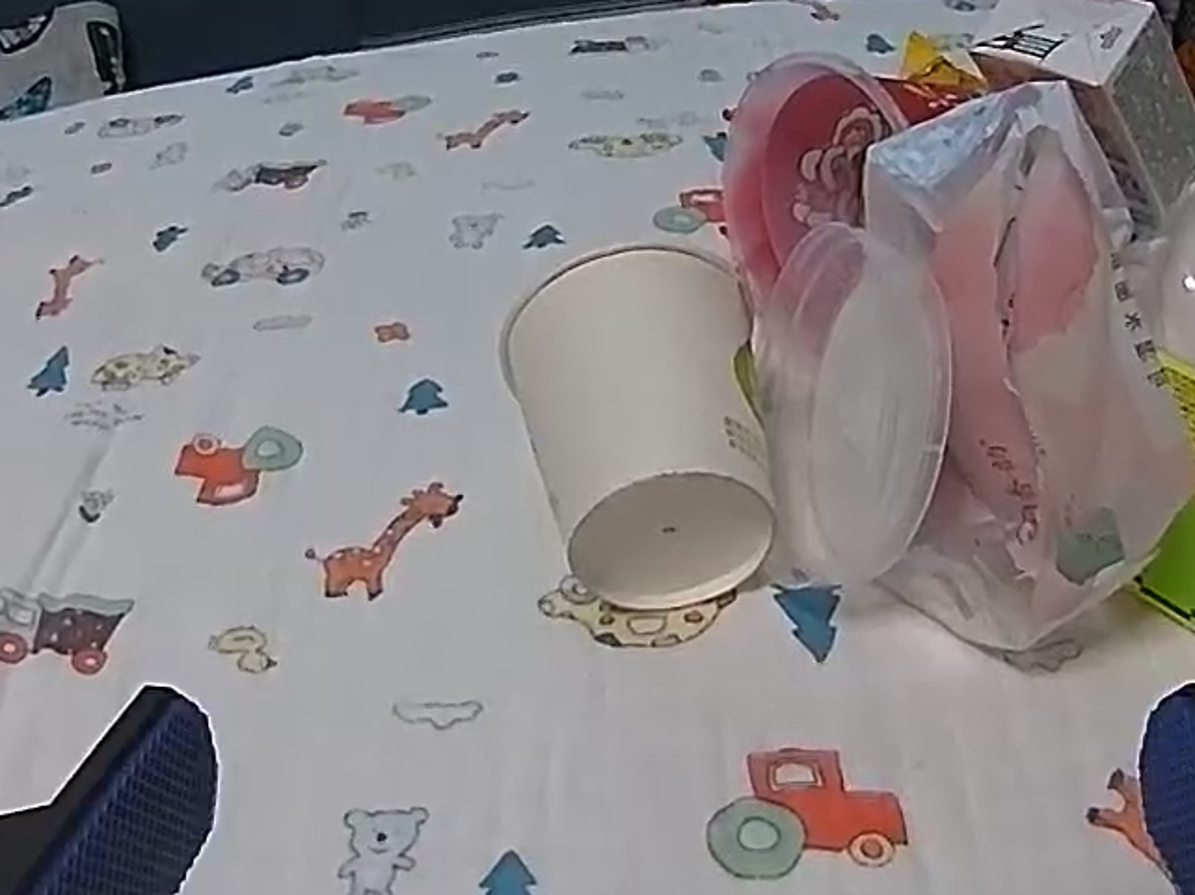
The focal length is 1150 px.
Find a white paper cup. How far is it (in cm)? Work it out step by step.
Pixel: (624, 356)
Endpoints: (601, 252), (689, 604)
Span in the image = sqrt((689 - 601)**2 + (604 - 252)**2) = 363 px
True span ~ 10.1 cm
Depth = focal length * true span / span in the image = 1150 * 10.1 / 363 = 32.0 cm
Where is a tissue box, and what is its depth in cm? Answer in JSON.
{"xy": [1110, 45], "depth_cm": 36.5}
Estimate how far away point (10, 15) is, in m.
1.275
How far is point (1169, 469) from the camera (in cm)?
23.3
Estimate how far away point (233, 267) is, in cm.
46.5
